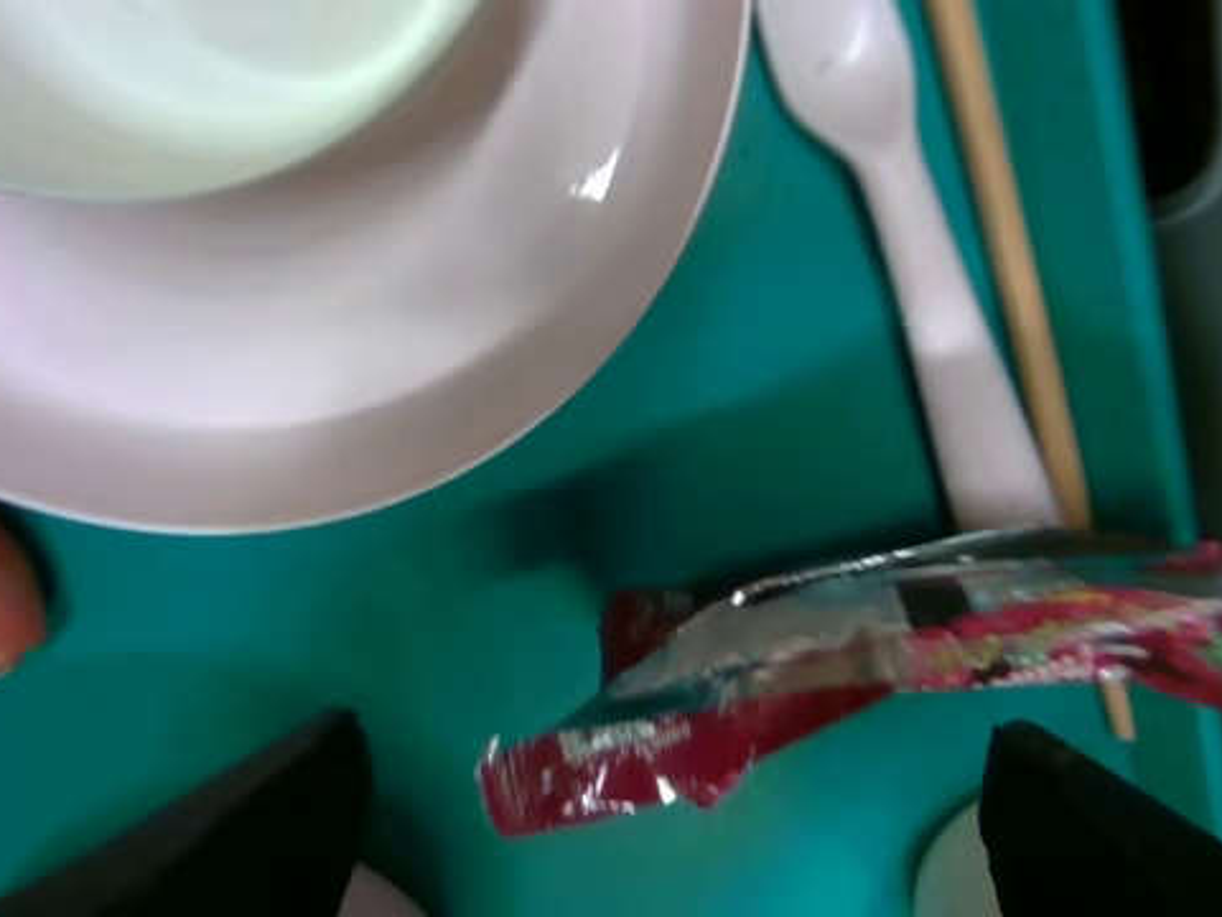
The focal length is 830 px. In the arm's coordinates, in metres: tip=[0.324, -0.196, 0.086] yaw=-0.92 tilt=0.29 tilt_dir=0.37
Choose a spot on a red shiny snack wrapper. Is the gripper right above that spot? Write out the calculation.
Red shiny snack wrapper: pixel (742, 666)
Spot straight below the gripper: (643, 554)
Error right in the picture ≈ 0.014 m
Error up in the picture ≈ -0.005 m
Picture right, in the arm's axes = (cos(yaw), sin(yaw)) = (cos(-0.92), sin(-0.92)) = (0.606, -0.796)
Picture up, in the arm's axes = (-sin(yaw), cos(yaw)) = (0.796, 0.606)
Move = error right × picture right + error up × picture up = 0.014 × (0.606, -0.796) + (-0.005) × (0.796, 0.606) = (0.005, -0.014) m
New position = tip + move = (0.324, -0.196) + (0.005, -0.014) = (0.329, -0.210) m
Length of the move = √(0.005² + (-0.014)²) = 0.015 m
Lined up (within 0.02 m)? 0.015 < 0.02, so yes
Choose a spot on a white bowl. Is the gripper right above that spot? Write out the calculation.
White bowl: pixel (80, 100)
Spot straight below the gripper: (643, 554)
Error right in the picture ≈ -0.099 m
Error up in the picture ≈ 0.087 m
Picture right, in the arm's axes = (cos(yaw), sin(yaw)) = (cos(-0.92), sin(-0.92)) = (0.606, -0.796)
Picture up, in the arm's axes = (-sin(yaw), cos(yaw)) = (0.796, 0.606)
Move = error right × picture right + error up × picture up = -0.099 × (0.606, -0.796) + 0.087 × (0.796, 0.606) = (0.009, 0.132) m
New position = tip + move = (0.324, -0.196) + (0.009, 0.132) = (0.333, -0.064) m
Length of the move = √(0.009² + 0.132²) = 0.132 m
Lined up (within 0.02 m)? 0.132 ≥ 0.02, so no
